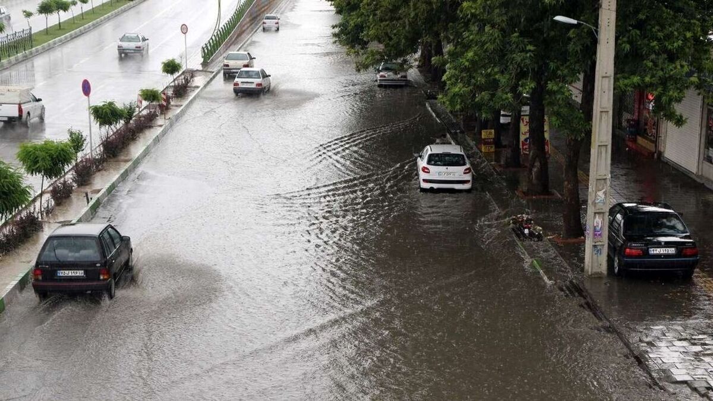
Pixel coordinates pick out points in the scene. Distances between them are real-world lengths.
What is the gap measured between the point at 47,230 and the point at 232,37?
140 ft

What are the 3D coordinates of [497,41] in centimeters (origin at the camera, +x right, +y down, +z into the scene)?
(309, -348, 2086)

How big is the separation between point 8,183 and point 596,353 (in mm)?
12136

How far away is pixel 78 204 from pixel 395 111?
1808cm

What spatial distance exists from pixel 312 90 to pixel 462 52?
21372 millimetres

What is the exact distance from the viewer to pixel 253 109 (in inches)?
1591

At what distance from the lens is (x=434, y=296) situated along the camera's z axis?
17844 mm

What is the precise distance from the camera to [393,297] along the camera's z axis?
58.3ft

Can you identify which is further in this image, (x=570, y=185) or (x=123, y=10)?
(x=123, y=10)

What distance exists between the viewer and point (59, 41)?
58.6 metres

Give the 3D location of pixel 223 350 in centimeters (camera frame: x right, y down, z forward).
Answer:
(-213, 240, 1527)

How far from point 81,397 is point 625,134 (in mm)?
24360

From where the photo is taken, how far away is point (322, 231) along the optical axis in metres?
22.4

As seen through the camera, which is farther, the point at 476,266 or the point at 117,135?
the point at 117,135

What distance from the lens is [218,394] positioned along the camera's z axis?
13.6 meters

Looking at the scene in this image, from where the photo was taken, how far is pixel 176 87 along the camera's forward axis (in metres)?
43.2

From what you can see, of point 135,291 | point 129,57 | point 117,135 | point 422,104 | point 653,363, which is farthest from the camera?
point 129,57

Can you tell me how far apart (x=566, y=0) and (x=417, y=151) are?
12496 mm

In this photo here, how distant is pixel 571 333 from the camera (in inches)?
631

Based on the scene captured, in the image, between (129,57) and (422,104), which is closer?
(422,104)

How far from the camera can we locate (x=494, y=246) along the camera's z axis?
21234 mm

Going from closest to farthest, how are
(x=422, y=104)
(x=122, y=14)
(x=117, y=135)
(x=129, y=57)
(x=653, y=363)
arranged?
(x=653, y=363) → (x=117, y=135) → (x=422, y=104) → (x=129, y=57) → (x=122, y=14)

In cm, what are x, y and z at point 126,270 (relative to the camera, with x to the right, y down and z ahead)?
(-465, 142, 1922)
